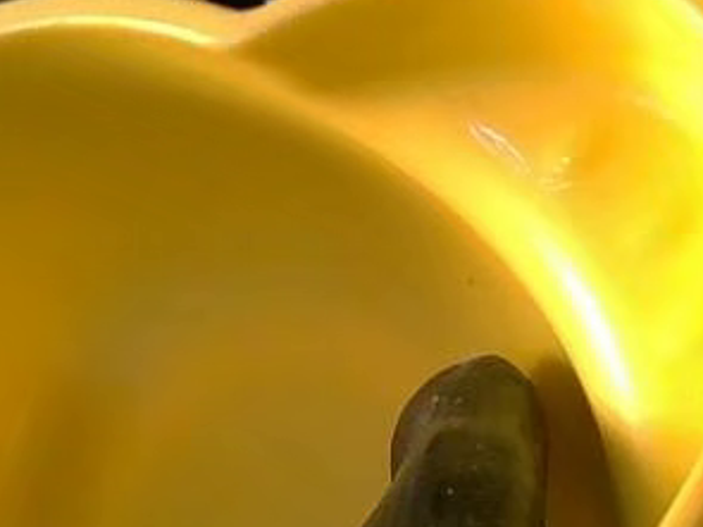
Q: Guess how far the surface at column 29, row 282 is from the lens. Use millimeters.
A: About 127 millimeters.
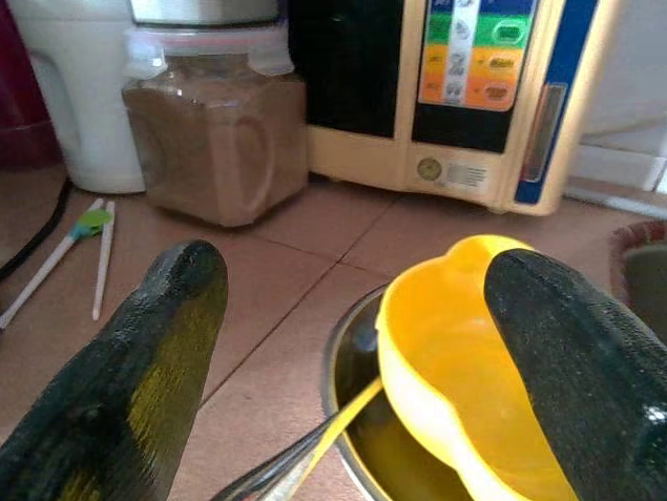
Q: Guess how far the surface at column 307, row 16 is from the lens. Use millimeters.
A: About 325 millimeters.
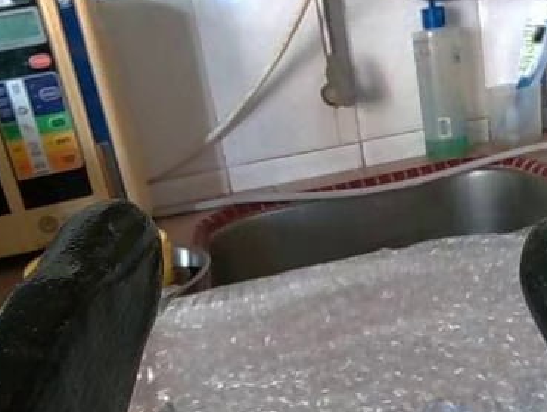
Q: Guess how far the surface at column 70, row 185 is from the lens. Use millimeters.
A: About 635 millimeters.
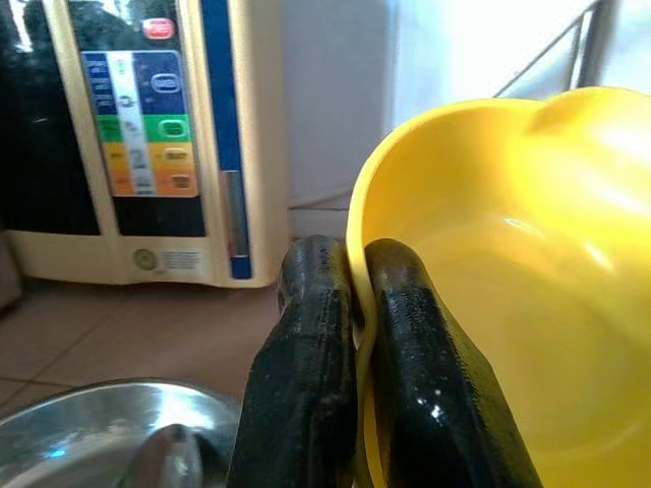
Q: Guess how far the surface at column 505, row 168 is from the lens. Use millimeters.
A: About 146 millimeters.
